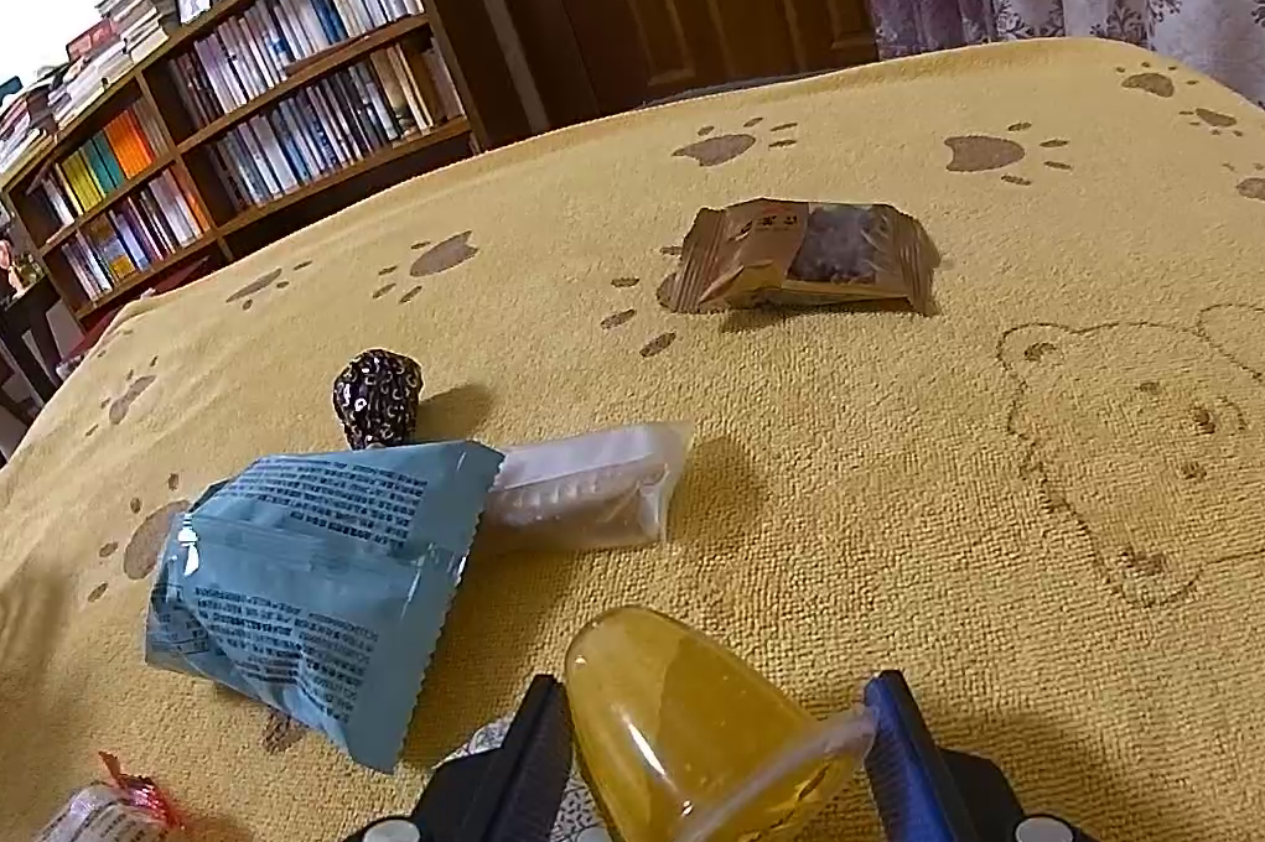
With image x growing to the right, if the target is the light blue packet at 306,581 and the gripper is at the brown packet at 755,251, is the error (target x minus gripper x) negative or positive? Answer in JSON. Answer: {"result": "negative"}
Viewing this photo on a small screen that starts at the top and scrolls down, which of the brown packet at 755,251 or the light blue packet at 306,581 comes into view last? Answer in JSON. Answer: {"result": "the light blue packet"}
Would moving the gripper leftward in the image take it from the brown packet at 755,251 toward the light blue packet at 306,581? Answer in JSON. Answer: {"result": "yes"}
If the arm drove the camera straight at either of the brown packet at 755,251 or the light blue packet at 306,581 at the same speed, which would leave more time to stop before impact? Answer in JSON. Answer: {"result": "the brown packet"}
